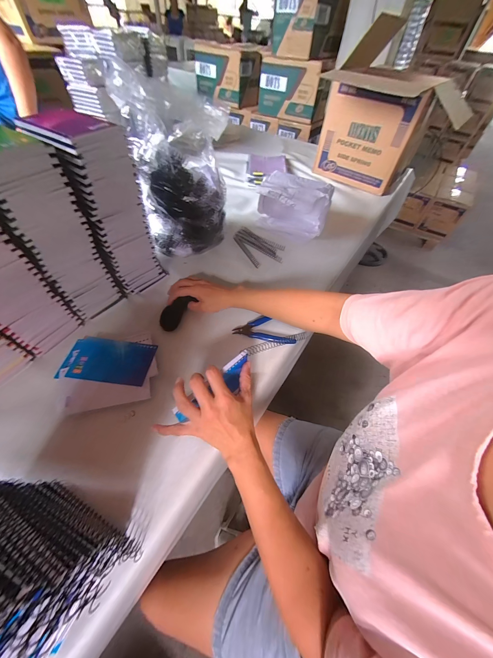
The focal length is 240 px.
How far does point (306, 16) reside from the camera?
3.851 feet

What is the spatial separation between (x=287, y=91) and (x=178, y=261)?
1.682 m

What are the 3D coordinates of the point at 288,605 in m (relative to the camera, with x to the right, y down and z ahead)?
(0.041, 0.274, 0.233)

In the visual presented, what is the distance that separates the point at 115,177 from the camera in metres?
0.364

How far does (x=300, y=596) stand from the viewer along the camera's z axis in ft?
0.762

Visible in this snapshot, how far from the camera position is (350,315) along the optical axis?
0.328m

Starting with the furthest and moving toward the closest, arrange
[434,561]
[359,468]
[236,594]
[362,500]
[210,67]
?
[210,67] → [236,594] → [359,468] → [362,500] → [434,561]

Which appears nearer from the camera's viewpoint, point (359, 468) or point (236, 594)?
point (359, 468)

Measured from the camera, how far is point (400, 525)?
17.6cm

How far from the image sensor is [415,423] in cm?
22.0

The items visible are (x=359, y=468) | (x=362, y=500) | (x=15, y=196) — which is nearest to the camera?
(x=362, y=500)

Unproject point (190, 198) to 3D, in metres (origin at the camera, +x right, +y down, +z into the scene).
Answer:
(-0.110, -0.259, 0.467)

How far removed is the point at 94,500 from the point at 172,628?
30.2 cm

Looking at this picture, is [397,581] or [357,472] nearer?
[397,581]

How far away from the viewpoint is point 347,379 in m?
1.239

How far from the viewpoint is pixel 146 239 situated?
1.547 ft

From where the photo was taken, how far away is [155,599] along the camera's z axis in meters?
0.411

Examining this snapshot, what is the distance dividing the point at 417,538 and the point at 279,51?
2061 millimetres

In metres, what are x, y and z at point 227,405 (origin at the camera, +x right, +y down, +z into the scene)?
(-0.025, 0.100, 0.307)

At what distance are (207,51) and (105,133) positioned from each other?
1.887 m

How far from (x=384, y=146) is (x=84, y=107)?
3.238 feet

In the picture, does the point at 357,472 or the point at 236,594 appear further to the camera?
the point at 236,594

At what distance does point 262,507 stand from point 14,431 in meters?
0.365
